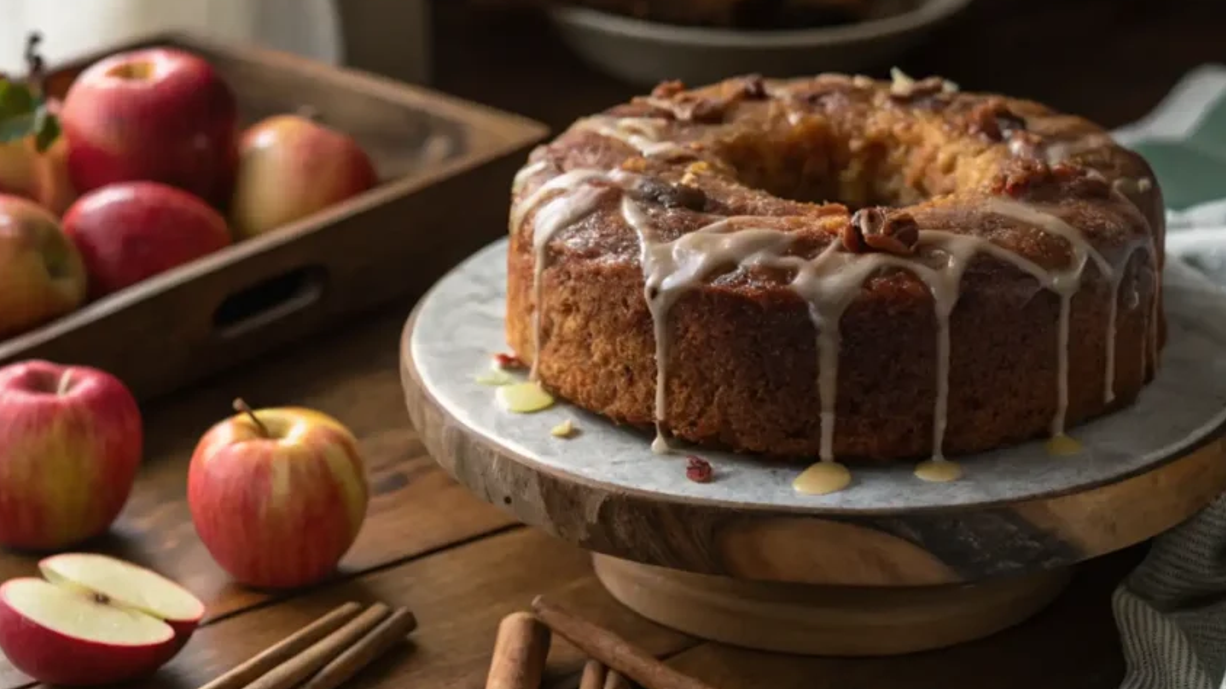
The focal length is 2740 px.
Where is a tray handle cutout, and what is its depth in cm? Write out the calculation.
Position in the image: (269, 301)
Edge pixels: (211, 327), (329, 275)
Apparent size = √((329 − 211)² + (327 − 275)²) = 129 px
Actual size ≈ 5.7 cm
Distance from the camera = focal length × actual size ÷ apparent size = 2740 × 5.7 ÷ 129 = 121.1 cm
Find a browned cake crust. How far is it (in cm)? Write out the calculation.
Position in the image: (823, 246)
Edge pixels: (511, 259), (1158, 272)
Apparent size = √((1158 − 511)² + (272 − 259)²) = 647 px
Actual size ≈ 22.7 cm
Distance from the camera = focal length × actual size ÷ apparent size = 2740 × 22.7 ÷ 647 = 96.1 cm
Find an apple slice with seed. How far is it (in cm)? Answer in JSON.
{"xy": [92, 621], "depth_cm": 95.4}
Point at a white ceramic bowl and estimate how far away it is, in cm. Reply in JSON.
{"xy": [787, 50], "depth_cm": 139.1}
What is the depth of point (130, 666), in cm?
95.1
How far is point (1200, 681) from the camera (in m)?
0.938
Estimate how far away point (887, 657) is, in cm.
97.0
